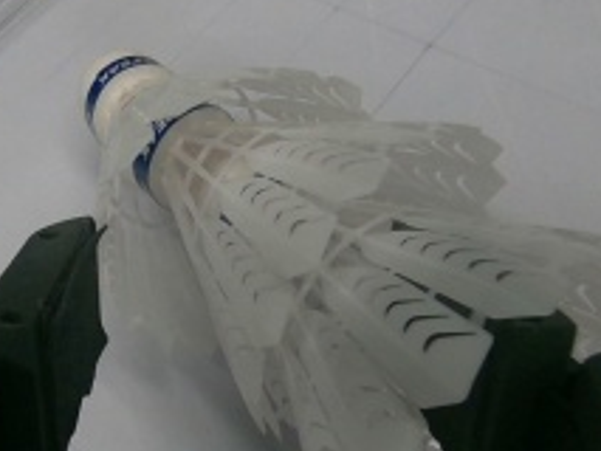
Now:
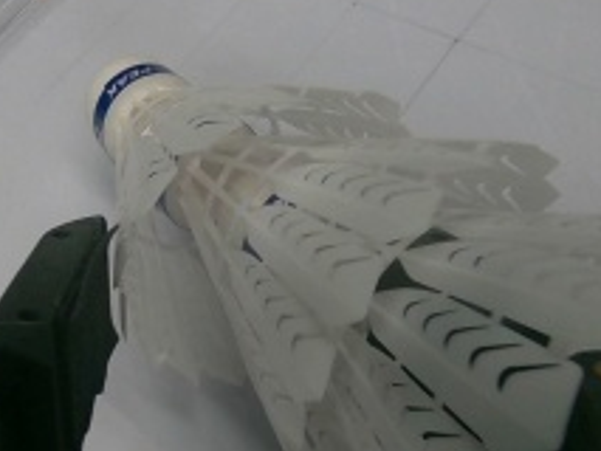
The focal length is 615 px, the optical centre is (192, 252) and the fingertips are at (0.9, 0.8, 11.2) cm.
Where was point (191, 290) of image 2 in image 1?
[169, 263]
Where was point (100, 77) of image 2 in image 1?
[92, 68]
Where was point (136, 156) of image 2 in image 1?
[123, 140]
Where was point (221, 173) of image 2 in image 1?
[200, 152]
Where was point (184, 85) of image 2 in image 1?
[169, 75]
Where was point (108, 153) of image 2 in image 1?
[97, 138]
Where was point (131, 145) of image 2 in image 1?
[118, 129]
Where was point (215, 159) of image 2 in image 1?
[196, 140]
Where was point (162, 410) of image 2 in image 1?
[138, 377]
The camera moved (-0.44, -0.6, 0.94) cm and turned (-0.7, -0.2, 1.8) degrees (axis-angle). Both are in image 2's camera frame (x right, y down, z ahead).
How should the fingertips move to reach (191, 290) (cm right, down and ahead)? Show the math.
In image 1: (169, 263)
Lens distortion: small
With the camera's turn undone = (169, 263) rotated by (0.7, 0.2, -1.8) degrees = (171, 256)
Disparity in y = 256 - 290 = -34 px
Pixels from centre = 256 - 252 = 4 px
Depth = (focal length * move down - pixels from centre * move ahead) / disparity = (615 * (-0.6) - 4 * 0.94) / (-34) = (-369 - 3.76) / (-34) = -372.76 / (-34) = 11.0 cm
Right of the camera = (x - centre x) * depth / focal length = (191 - 192) * 11.0 / 615 = 0.0 cm
Down from the camera = (y - centre y) * depth / focal length = (290 - 252) * 11.0 / 615 = 0.7 cm
Offset = (right, down, depth) - fingertips = (0.0, 0.7, 11.0) - (0.9, 0.8, 11.2) = (-0.9, -0.1, -0.2) cm
Would closing now pinch that exact spot? yes
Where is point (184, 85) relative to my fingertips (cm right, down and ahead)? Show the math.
In image 1: (169, 75)
Lens distortion: small, but the point shifts too little to triangulate reliably
Depth: about 14.1 cm
Right of the camera = (x - centre x) * depth / focal length = (184 - 192) * 14.1 / 615 = -0.2 cm
Down from the camera = (y - centre y) * depth / focal length = (85 - 252) * 14.1 / 615 = -3.8 cm
Offset = (right, down, depth) - fingertips = (-0.2, -3.8, 14.1) - (0.9, 0.8, 11.2) = (-1.1, -4.6, 2.9) cm
Would closing now pinch that exact spot? no
